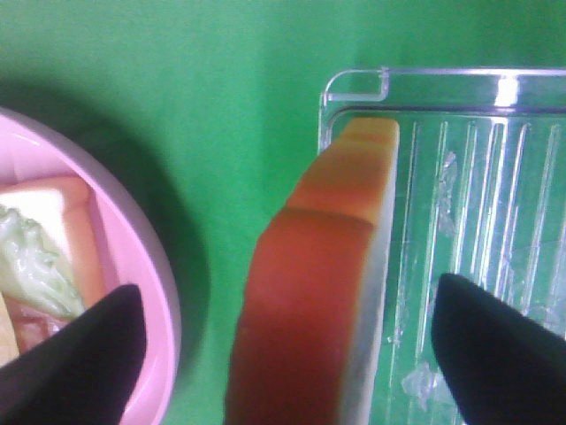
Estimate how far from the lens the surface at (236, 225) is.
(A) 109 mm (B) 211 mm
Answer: (B) 211 mm
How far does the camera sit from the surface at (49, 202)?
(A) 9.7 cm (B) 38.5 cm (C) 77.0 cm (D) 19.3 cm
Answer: (D) 19.3 cm
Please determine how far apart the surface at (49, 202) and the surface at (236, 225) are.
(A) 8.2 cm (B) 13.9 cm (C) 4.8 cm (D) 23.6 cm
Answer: (A) 8.2 cm
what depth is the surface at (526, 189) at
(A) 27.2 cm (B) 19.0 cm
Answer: (B) 19.0 cm
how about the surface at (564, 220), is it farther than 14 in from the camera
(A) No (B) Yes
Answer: (A) No
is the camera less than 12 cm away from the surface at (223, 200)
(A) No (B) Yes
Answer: (A) No
